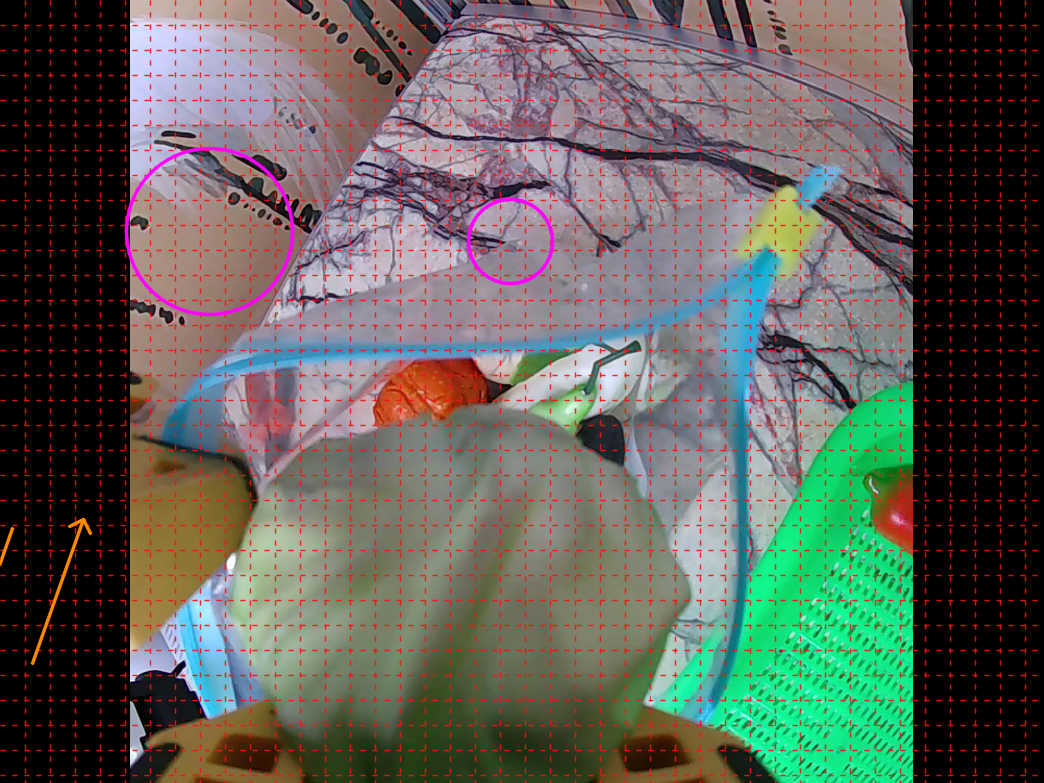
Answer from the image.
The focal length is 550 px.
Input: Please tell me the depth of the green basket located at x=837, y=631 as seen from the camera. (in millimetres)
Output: That's 228mm.
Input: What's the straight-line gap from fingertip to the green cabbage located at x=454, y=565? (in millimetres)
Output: Estimated at 37mm.
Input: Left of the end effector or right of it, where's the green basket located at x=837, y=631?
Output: Right, I think.
